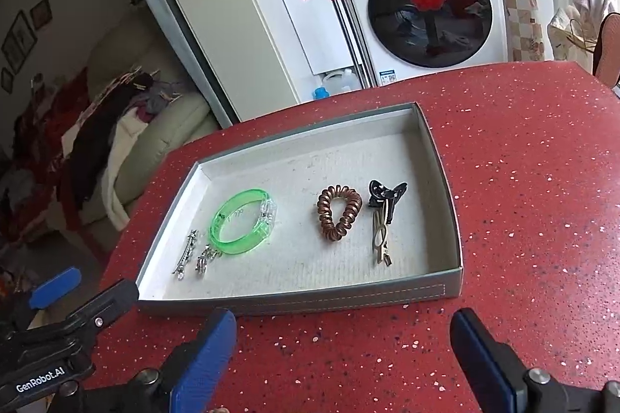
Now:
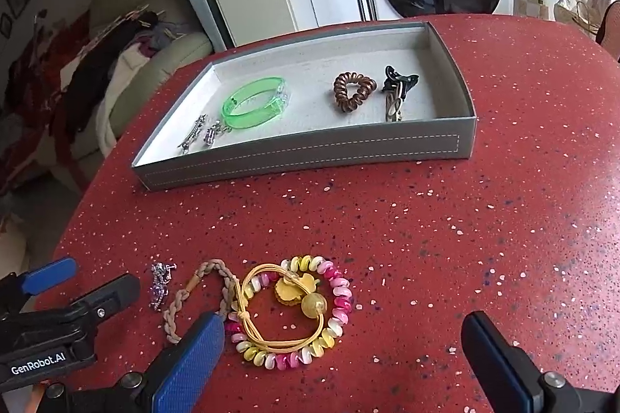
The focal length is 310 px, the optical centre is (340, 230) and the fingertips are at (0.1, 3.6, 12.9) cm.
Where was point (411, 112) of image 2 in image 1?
[398, 241]
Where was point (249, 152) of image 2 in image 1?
[238, 303]
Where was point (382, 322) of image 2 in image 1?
out of view
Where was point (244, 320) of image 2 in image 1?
out of view
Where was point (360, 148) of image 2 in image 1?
[345, 301]
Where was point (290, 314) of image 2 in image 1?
out of view
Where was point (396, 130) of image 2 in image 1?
[380, 288]
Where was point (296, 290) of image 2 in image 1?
out of view
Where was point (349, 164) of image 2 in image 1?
[336, 310]
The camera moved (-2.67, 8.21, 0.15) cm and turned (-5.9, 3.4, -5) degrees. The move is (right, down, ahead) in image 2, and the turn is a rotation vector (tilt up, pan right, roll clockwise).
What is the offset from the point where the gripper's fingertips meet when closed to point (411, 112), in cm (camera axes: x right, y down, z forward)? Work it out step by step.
Same point in image 1: (398, 241)
Lens distortion: too large to triangulate
Depth ~ 24.2 cm
Right of the camera ~ 5.9 cm
Down from the camera ~ -9.8 cm
Offset = (right, down, depth) - fingertips = (5.9, -9.8, 24.2) - (0.1, 3.6, 12.9) = (5.8, -13.4, 11.3) cm
If I closed now, would that point be between the fingertips? no
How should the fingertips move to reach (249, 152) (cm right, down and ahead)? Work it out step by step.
Same point in image 1: (238, 303)
Lens distortion: too large to triangulate
Depth ~ 21.4 cm
Right of the camera ~ -6.6 cm
Down from the camera ~ -5.7 cm
Offset = (right, down, depth) - fingertips = (-6.6, -5.7, 21.4) - (0.1, 3.6, 12.9) = (-6.7, -9.3, 8.5) cm
If I closed now, would that point be between the fingertips? no
